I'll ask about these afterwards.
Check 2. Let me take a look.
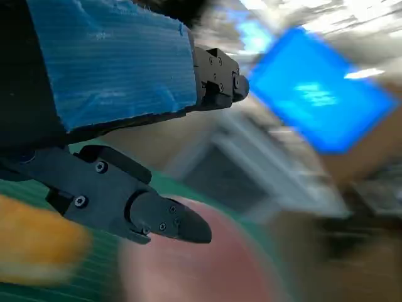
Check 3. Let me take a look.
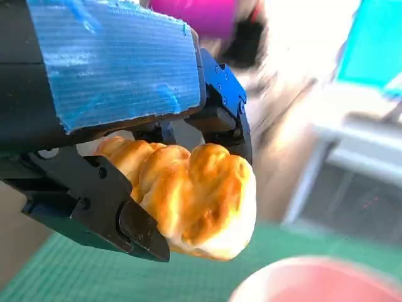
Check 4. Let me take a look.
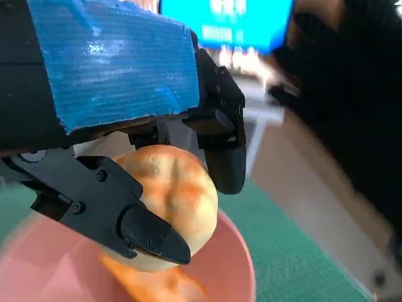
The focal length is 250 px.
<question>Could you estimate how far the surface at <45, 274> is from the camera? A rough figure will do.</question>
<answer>The surface at <45, 274> has a depth from the camera of 20 cm.</answer>
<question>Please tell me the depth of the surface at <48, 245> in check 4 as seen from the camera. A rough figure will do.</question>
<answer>The range from the camera to the surface at <48, 245> in check 4 is 21 cm.</answer>
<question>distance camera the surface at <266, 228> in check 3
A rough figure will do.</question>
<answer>From where the picture was taken, the surface at <266, 228> in check 3 is about 37 cm away.</answer>
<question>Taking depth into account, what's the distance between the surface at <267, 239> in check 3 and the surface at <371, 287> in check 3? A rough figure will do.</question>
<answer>A string stretched from the surface at <267, 239> in check 3 to the surface at <371, 287> in check 3 would measure 16 cm.</answer>
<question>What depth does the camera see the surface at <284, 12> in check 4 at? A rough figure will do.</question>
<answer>Looking through the camera, the surface at <284, 12> in check 4 is about 102 cm away.</answer>
